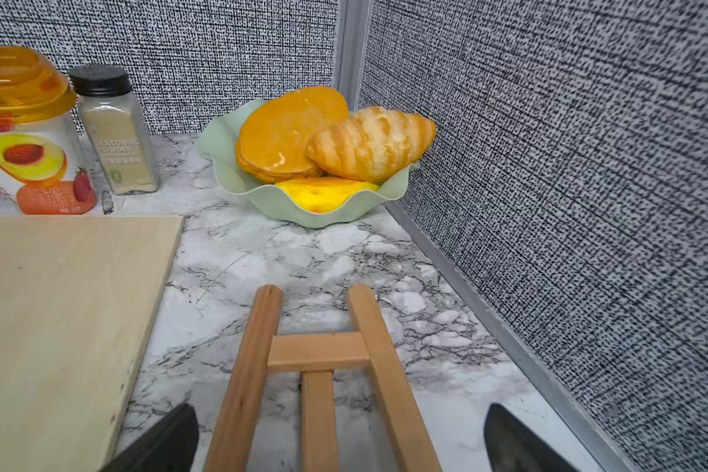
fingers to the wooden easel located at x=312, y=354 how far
That's about 9.7 centimeters.
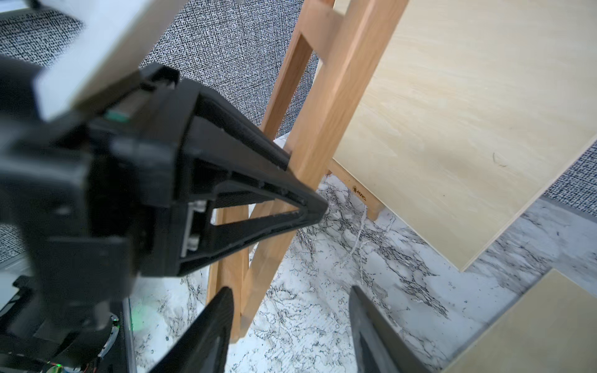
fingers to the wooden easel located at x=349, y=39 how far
That's about 10.2 centimeters.
